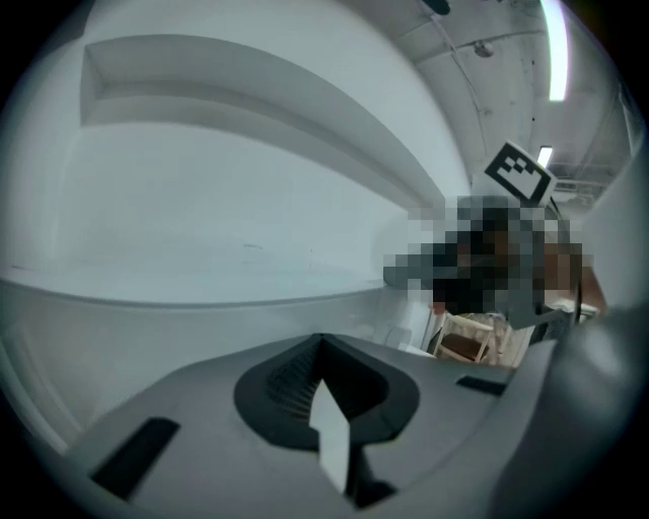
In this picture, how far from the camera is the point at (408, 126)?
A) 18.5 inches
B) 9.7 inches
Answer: A
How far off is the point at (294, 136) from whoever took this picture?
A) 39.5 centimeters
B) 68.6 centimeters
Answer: A
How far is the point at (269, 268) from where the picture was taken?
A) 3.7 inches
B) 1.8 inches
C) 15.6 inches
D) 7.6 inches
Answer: C
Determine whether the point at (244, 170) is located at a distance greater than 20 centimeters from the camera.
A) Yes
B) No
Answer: A
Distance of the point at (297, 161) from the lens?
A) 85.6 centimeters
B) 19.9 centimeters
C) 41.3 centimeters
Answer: C
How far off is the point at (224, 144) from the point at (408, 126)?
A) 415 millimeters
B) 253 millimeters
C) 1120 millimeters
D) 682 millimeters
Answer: D
